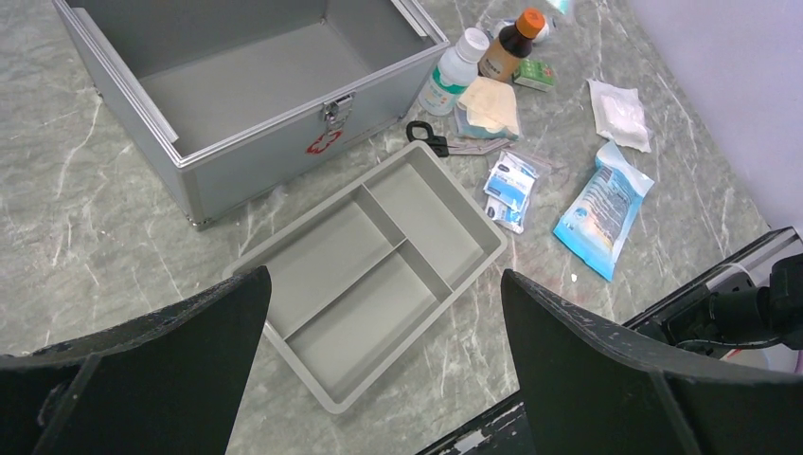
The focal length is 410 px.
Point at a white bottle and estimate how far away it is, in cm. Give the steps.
Location: (453, 76)
Edge pixels: (426, 110), (484, 34)
Size in the image = sqrt((484 - 426)**2 + (110 - 34)**2) = 96 px
Physical size ~ 10.3 cm
Depth = focal length * physical size / size in the image = 410 * 10.3 / 96 = 44.0 cm
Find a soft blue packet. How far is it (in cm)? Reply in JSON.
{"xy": [595, 223], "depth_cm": 50.1}
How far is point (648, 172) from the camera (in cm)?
58.9
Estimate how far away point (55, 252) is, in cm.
30.9
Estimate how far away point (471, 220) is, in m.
0.43
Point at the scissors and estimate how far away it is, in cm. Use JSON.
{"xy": [444, 151], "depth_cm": 46.7}
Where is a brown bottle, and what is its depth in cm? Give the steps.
Location: (511, 47)
Edge pixels: (499, 35), (527, 55)
Size in the image = sqrt((527 - 499)**2 + (55 - 35)**2) = 34 px
Physical size ~ 4.1 cm
Depth = focal length * physical size / size in the image = 410 * 4.1 / 34 = 49.4 cm
